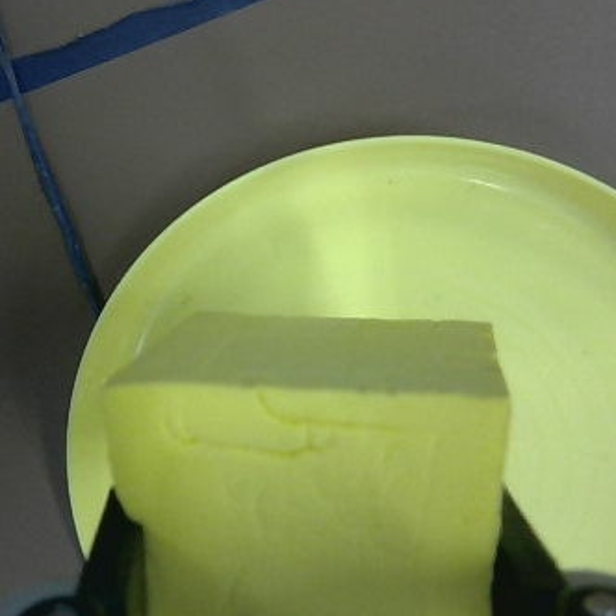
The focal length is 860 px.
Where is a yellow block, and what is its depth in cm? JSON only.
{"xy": [314, 487], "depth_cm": 13.3}
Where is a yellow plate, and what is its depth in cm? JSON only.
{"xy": [611, 325], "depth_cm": 23.3}
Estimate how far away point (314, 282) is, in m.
0.245
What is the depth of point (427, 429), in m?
0.128
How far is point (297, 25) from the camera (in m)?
0.239
